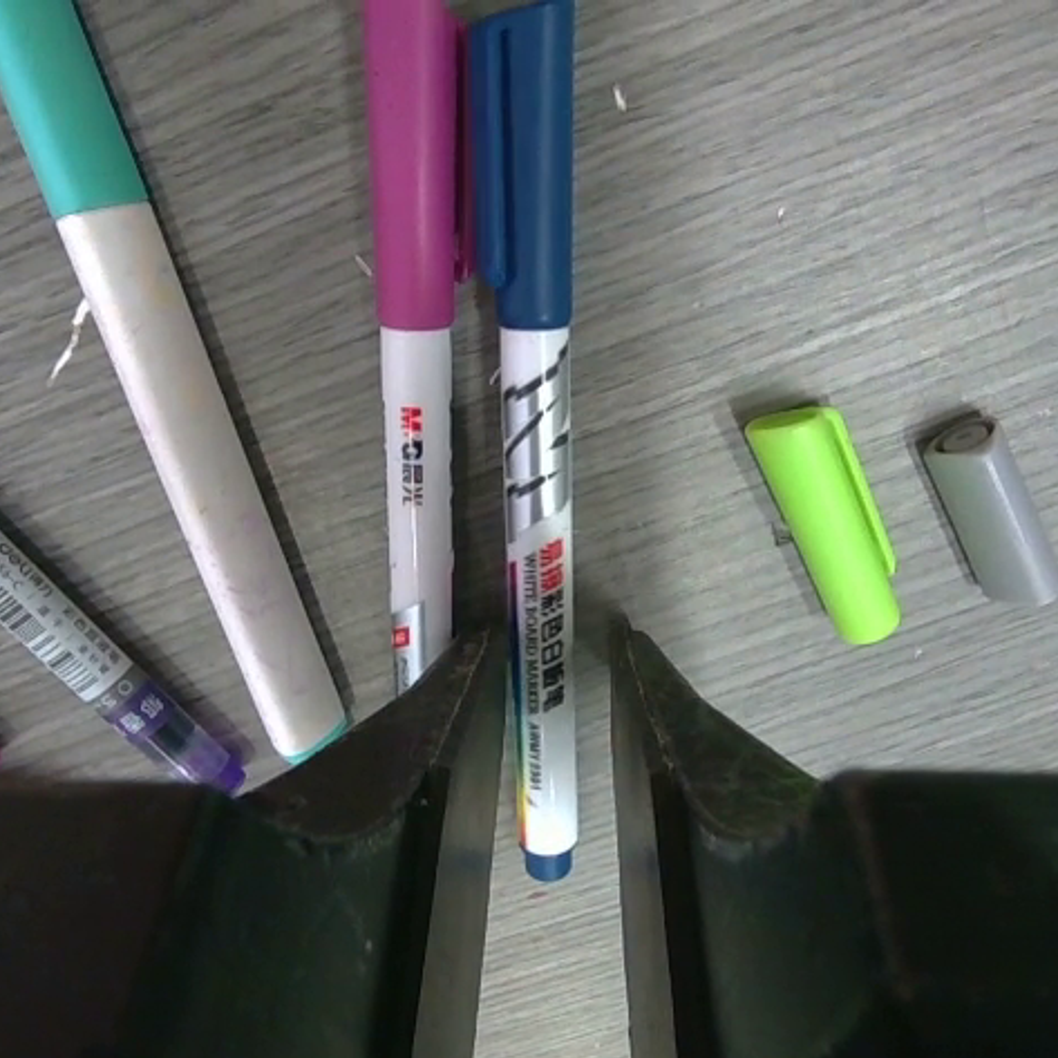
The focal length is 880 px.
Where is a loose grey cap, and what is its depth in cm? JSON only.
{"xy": [992, 511], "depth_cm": 13.4}
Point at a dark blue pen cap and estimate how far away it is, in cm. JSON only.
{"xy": [522, 168], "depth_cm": 10.9}
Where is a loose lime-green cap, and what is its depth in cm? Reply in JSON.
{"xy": [828, 520], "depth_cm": 13.4}
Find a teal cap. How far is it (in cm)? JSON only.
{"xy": [57, 104], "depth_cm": 10.9}
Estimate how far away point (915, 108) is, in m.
0.122
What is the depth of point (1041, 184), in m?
0.126
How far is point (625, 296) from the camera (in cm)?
13.0
